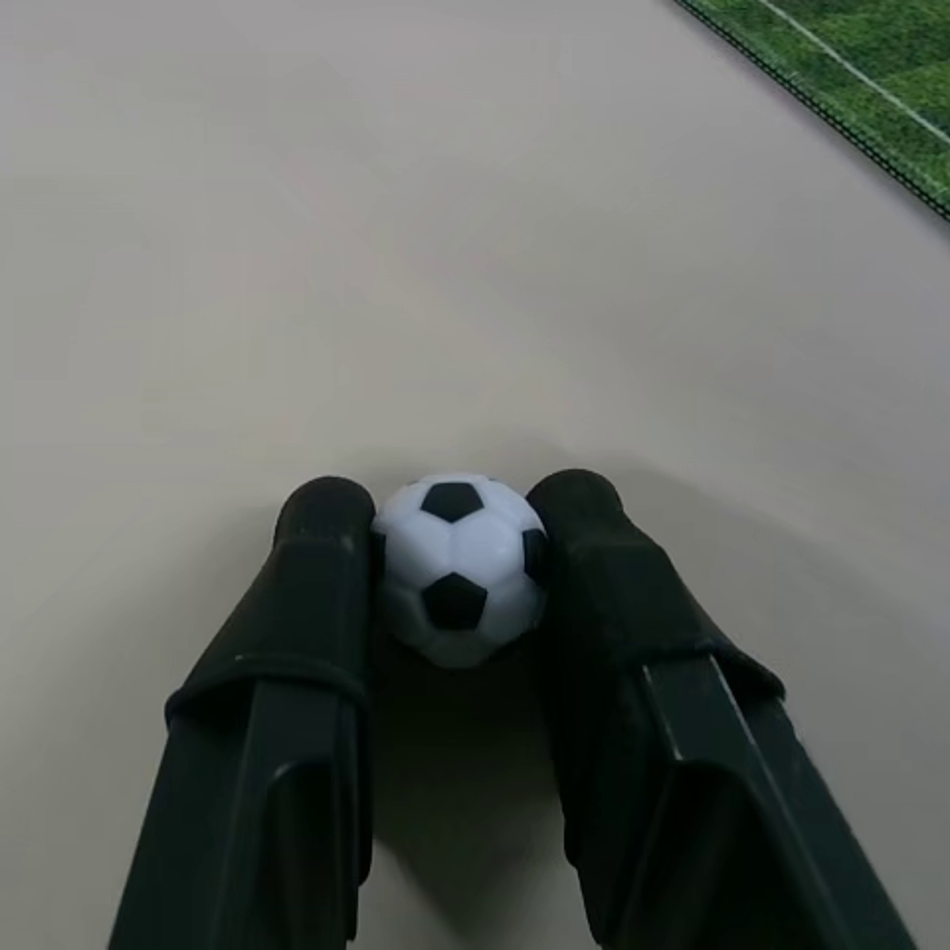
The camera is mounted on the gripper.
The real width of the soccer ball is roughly 1.7 cm.
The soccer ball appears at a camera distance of 7.9 cm.
